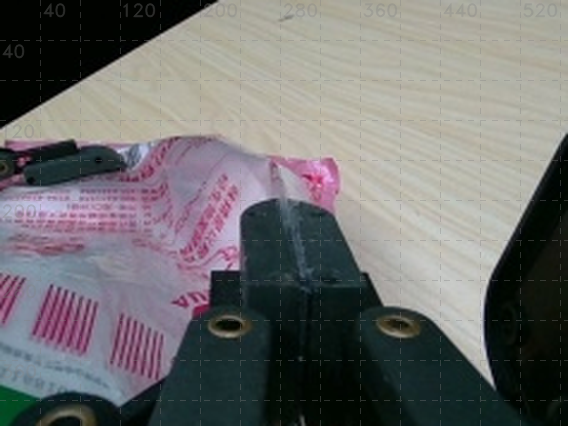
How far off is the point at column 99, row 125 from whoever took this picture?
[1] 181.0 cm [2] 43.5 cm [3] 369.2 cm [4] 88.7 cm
2
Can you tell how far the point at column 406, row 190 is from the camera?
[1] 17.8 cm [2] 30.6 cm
2
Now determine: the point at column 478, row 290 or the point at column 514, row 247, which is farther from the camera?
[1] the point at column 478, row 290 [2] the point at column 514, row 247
1
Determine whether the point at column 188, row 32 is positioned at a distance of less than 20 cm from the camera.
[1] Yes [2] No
2
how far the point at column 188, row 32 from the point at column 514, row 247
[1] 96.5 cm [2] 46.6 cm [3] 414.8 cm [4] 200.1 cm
2
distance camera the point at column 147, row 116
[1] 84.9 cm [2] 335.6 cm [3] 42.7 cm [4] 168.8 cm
3
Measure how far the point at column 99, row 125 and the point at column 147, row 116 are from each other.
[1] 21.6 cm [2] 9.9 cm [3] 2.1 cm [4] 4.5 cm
4
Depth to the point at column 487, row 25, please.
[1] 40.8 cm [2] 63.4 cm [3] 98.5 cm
1
